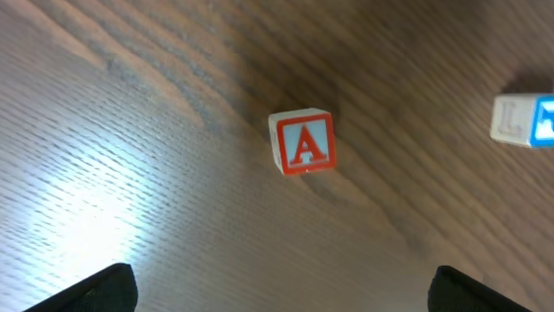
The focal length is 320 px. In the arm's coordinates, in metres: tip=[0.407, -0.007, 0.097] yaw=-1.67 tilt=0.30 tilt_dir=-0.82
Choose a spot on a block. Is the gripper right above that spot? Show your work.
Block: pixel (532, 117)
Spot straight below the gripper: (243, 182)
Error right in the image ≈ 0.168 m
Error up in the image ≈ 0.043 m
Image right, in the arm's axes = (cos(yaw), sin(yaw)) = (cos(-1.67), sin(-1.67)) = (-0.099, -0.995)
Image up, in the arm's axes = (-sin(yaw), cos(yaw)) = (0.995, -0.099)
Move = error right × image right + error up × image up = 0.168 × (-0.099, -0.995) + 0.043 × (0.995, -0.099) = (0.026, -0.171) m
Goal = tip + move = (0.407, -0.007) + (0.026, -0.171) = (0.433, -0.178) m
Length of the move = √(0.026² + (-0.171)²) = 0.173 m
Lined up (within 0.02 m)? 0.173 ≥ 0.02, so no
